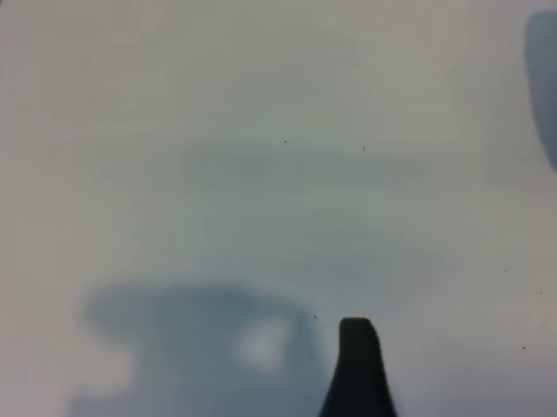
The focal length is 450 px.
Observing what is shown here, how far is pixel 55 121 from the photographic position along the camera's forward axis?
310mm

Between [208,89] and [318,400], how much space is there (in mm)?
216

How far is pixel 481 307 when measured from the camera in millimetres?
246

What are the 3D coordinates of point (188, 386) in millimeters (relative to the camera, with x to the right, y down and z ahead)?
(-48, 96, 229)

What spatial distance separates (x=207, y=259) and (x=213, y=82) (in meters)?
0.14

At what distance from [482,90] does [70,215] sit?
0.29 meters

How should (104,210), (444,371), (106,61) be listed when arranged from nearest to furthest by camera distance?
(444,371)
(104,210)
(106,61)

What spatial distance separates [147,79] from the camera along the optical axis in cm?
32.7

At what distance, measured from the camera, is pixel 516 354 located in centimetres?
23.4

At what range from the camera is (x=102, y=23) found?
0.35 meters

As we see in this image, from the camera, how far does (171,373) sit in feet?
0.76

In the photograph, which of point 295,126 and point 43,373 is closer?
point 43,373

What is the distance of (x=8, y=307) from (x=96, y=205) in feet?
0.24

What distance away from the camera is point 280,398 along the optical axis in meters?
0.23

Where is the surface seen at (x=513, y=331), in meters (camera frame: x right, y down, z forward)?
(0.121, 0.071, 0.240)

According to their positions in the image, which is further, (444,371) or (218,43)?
(218,43)

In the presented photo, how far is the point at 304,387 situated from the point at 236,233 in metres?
0.09

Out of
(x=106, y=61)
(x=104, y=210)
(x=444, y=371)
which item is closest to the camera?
(x=444, y=371)

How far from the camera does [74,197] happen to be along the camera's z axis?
0.927ft

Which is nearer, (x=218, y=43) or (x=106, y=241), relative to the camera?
(x=106, y=241)

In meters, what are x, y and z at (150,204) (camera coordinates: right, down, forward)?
(-0.083, 0.005, 0.279)

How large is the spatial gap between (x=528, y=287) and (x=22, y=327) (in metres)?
0.28

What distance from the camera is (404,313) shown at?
24.5 cm
